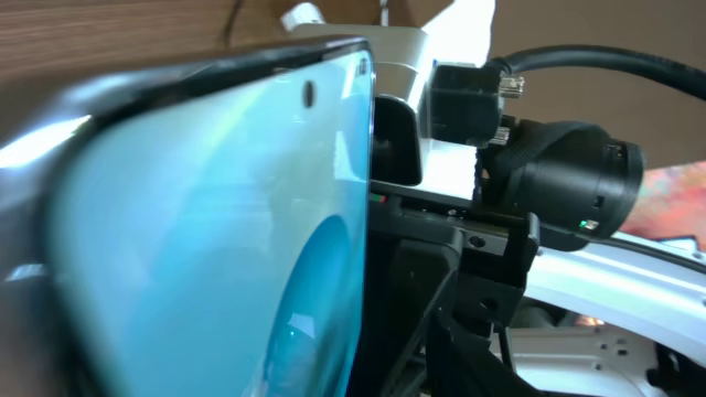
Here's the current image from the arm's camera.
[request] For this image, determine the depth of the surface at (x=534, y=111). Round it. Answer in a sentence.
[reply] The surface at (x=534, y=111) lies at roughly 0.73 m from the camera.
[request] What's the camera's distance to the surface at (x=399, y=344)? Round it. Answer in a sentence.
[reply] The estimated depth of the surface at (x=399, y=344) from the camera is 0.10 m.
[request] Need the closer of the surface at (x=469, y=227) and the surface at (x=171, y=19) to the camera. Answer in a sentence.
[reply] From the camera's viewpoint, the closer of the surface at (x=469, y=227) and the surface at (x=171, y=19) is the surface at (x=469, y=227).
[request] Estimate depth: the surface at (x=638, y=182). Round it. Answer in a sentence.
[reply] From where the picture was taken, the surface at (x=638, y=182) is about 0.17 m away.
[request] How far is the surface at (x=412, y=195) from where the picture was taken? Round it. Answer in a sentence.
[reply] The surface at (x=412, y=195) sits 0.13 m from the camera.
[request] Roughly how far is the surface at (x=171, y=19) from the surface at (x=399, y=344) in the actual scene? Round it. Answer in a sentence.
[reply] The segment joining the surface at (x=171, y=19) and the surface at (x=399, y=344) has a length of 0.41 m.
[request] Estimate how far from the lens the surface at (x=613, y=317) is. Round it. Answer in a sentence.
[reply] Along the camera's viewing axis, the surface at (x=613, y=317) is 0.23 m out.
